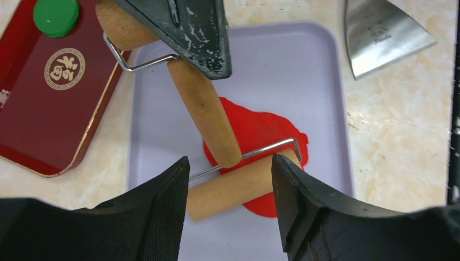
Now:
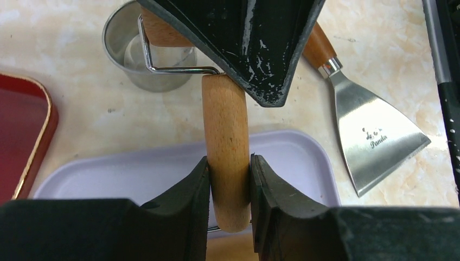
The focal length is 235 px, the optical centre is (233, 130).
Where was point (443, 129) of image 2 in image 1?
[454, 33]
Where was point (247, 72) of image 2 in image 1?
moved
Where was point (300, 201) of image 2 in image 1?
on the gripper
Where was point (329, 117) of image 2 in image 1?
[341, 20]
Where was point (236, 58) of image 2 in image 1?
moved
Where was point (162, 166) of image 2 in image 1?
hidden
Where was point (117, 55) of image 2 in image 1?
out of view
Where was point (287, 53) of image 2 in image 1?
moved
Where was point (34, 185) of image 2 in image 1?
[130, 53]
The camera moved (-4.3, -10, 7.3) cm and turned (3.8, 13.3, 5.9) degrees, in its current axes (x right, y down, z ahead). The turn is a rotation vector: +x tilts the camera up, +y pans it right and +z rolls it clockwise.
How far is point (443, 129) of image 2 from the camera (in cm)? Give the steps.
In image 1: (454, 33)
Lens distortion: small
Without the rotation = (454, 33) rotated by (-3.8, -13.3, -5.9) degrees = (357, 48)
Disparity in x = 357 - 443 = -86 px
Pixels from centre = 357 - 233 = 124 px
Depth = (focal length * move right - pixels from centre * move ahead) / disparity = (235 * (-4.3) - 124 * 7.3) / (-86) = (-1010.5 - 905.2) / (-86) = -1915.7 / (-86) = 22.3 cm
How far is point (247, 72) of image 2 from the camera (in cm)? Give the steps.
In image 1: it moved, so can't triangulate
Estimated depth ≈ 10.5 cm
